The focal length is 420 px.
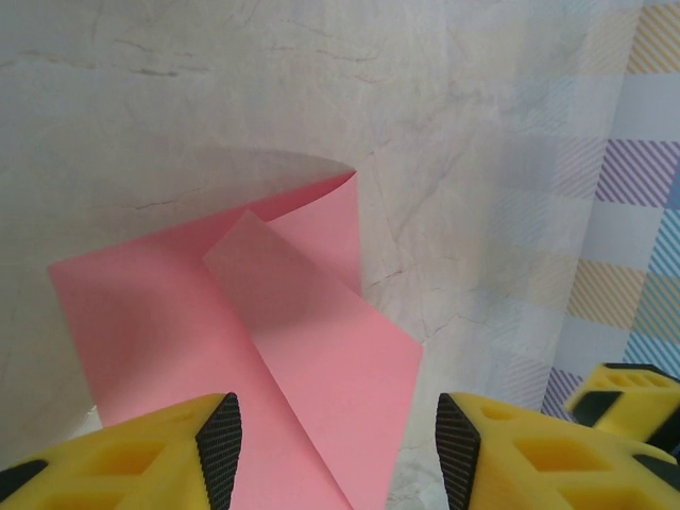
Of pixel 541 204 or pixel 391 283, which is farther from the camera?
pixel 541 204

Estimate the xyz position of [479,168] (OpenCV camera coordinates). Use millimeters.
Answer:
(80, -48, 227)

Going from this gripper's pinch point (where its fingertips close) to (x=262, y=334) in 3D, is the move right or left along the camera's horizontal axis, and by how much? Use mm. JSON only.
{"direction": "left", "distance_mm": 21}

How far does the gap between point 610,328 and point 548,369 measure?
128mm

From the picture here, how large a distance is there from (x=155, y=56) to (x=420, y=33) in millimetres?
107

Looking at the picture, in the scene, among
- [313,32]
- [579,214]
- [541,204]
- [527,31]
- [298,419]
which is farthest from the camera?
[579,214]

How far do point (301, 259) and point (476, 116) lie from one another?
13.8cm

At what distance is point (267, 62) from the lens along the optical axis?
0.346ft

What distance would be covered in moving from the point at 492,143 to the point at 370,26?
0.417 feet

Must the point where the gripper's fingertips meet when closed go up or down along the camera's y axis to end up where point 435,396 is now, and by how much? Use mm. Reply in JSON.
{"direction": "down", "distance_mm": 50}

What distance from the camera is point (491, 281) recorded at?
0.939 ft

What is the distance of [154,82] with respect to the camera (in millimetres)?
85

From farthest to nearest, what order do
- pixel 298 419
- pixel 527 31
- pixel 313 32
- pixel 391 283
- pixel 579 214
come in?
pixel 579 214 → pixel 527 31 → pixel 391 283 → pixel 298 419 → pixel 313 32

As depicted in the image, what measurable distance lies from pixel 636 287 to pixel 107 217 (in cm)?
69.4

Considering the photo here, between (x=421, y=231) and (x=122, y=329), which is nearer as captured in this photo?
(x=122, y=329)

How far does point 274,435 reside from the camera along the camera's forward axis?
0.458ft

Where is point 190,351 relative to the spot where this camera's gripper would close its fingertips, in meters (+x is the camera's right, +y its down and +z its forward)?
(-0.038, -0.011, 0.014)

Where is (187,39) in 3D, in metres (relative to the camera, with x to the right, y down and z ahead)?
(-0.031, -0.046, 0.088)

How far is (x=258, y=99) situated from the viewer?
0.106 metres

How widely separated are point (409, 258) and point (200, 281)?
0.107 m

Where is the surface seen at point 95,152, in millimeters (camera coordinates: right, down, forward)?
(-46, -20, 80)

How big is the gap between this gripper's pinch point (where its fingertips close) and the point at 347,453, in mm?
80

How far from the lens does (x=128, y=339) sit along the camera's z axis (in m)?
0.094

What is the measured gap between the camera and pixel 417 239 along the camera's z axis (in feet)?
0.620

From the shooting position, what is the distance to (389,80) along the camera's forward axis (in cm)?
14.6

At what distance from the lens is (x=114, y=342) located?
0.091 meters

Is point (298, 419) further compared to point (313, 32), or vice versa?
point (298, 419)
